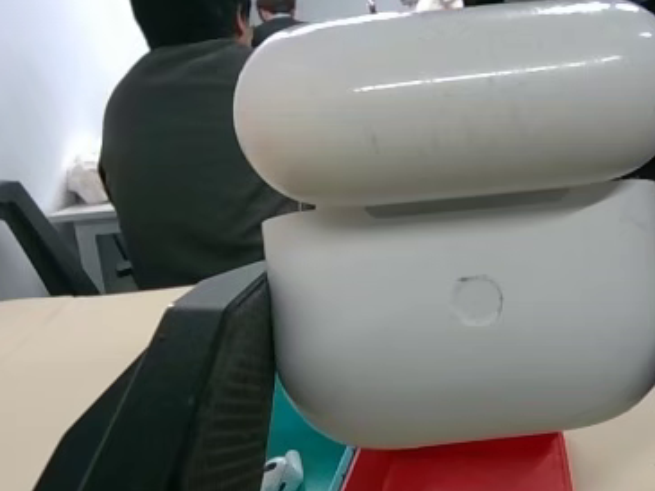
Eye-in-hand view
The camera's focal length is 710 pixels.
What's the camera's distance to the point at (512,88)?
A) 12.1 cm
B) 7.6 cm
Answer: B
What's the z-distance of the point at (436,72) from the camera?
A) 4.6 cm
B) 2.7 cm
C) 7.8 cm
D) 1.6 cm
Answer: C
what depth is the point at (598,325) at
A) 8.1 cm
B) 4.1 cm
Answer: A
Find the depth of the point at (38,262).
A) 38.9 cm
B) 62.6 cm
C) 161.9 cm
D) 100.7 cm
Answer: D
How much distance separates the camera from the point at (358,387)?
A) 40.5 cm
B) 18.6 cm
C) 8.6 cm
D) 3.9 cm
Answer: C
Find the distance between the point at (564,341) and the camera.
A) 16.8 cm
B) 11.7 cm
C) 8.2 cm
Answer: C
